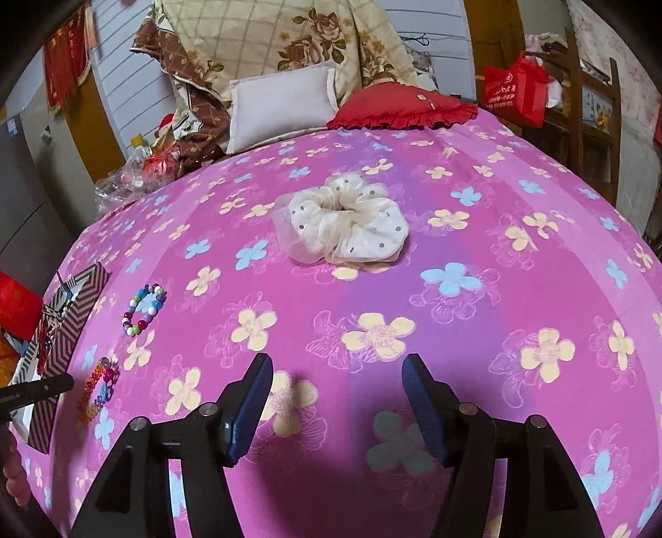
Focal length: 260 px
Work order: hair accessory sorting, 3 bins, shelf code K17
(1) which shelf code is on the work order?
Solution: The shelf code is K17.
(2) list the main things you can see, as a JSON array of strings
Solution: ["scrunchie", "beaded bracelets", "striped box", "pillow", "frilled cushion", "floral bedsheet", "blanket", "plastic bags", "wooden chair", "gripper"]
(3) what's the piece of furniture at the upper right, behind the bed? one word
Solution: Chair
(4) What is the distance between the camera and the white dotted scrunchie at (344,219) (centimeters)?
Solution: 20
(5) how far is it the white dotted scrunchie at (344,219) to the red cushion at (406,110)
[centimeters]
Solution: 48
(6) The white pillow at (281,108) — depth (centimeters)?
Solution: 69
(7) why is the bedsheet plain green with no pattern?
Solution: It isn't, the sheet is pink and purple with a flower pattern.
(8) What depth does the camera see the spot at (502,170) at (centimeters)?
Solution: 28
